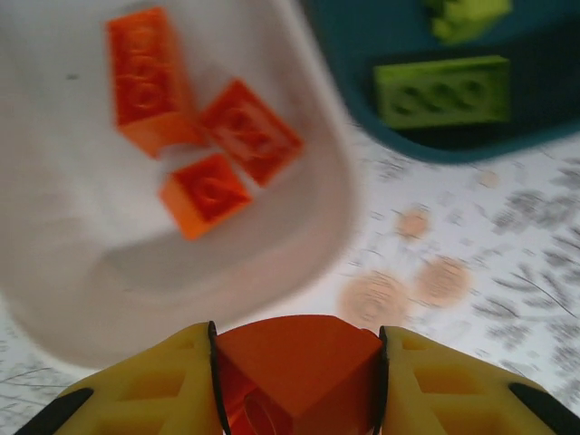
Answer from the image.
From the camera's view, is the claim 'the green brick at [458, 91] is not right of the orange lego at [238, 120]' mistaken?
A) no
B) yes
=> B
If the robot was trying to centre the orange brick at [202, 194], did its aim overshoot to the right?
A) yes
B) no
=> A
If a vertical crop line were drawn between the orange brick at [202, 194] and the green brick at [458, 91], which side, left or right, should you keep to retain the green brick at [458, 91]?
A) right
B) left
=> A
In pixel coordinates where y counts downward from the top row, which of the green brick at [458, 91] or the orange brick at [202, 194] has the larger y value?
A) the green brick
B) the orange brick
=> B
